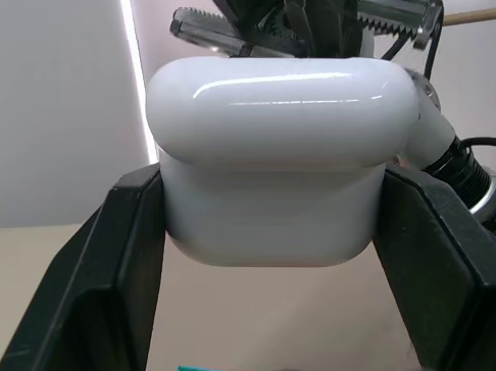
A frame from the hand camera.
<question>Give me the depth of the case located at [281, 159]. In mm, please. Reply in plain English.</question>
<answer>The distance between the lens and the case located at [281, 159] is 74 mm.</answer>
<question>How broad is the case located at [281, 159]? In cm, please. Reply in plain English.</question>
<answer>To fit around the case located at [281, 159], the fingers should spread 4.4 cm.</answer>
